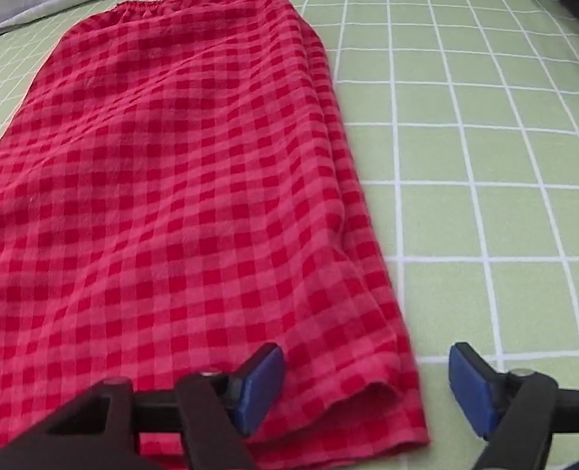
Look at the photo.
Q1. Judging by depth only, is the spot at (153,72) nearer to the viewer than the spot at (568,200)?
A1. No.

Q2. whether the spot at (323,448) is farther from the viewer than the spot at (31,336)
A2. No.

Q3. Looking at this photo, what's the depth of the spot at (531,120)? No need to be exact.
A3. Relative to the camera, the spot at (531,120) sits at a depth of 22 cm.

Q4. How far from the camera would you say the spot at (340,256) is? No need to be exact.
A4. The spot at (340,256) has a depth from the camera of 16 cm.

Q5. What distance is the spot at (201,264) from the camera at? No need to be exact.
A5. The spot at (201,264) has a depth from the camera of 18 cm.

